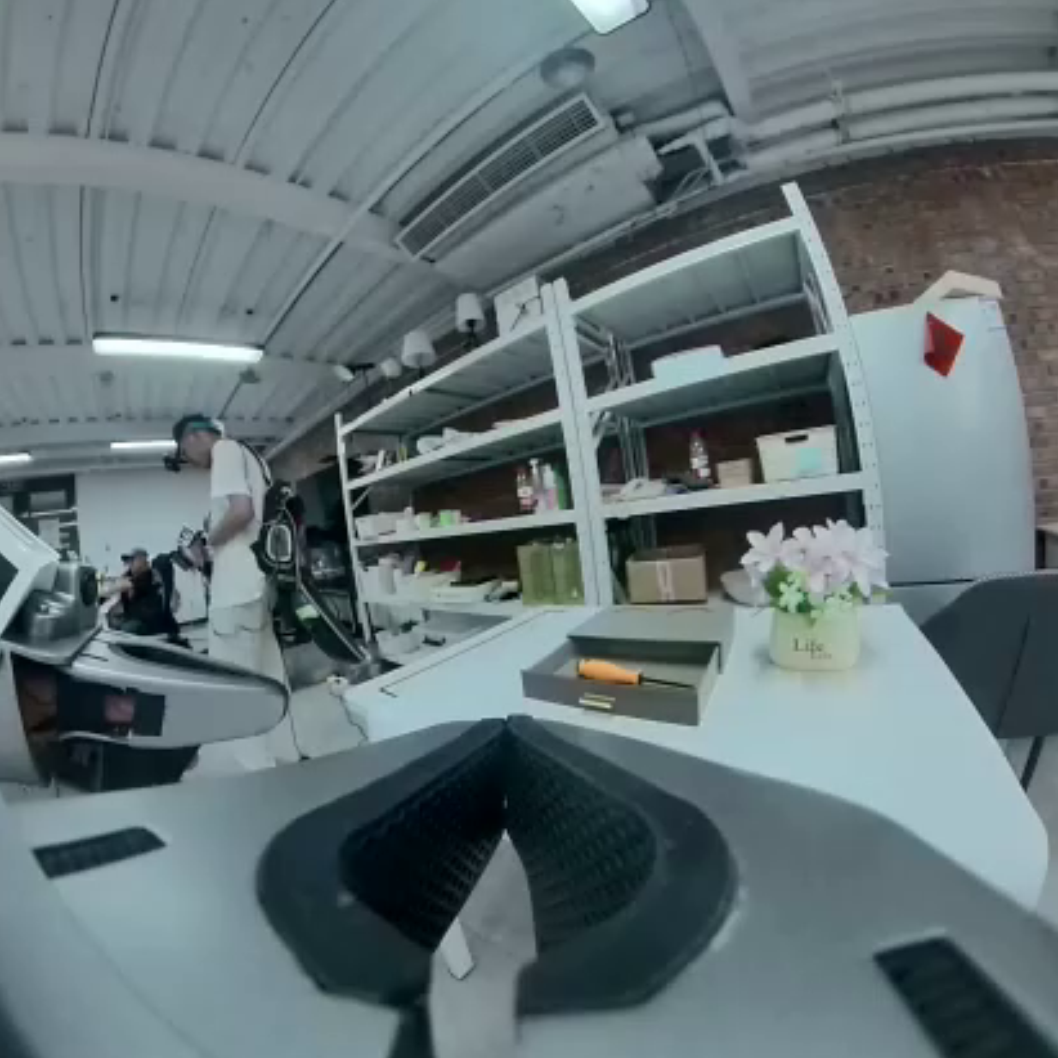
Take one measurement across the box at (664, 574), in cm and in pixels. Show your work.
Real size ≈ 29.0 cm
Opposite edges: (626, 577), (706, 572)
Size in pixels = √((706 - 626)² + (577 - 572)²) = 80 px
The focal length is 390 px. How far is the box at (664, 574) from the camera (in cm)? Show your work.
Depth = focal length × real size / size in pixels = 390 × 29.0 / 80 = 141.4 cm
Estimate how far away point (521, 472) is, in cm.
174.6
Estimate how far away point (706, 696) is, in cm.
40.1
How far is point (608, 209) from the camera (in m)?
1.665
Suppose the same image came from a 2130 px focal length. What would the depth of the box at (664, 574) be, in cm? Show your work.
Depth = focal length × real size / size in pixels = 2130 × 29.0 / 80 = 772.1 cm
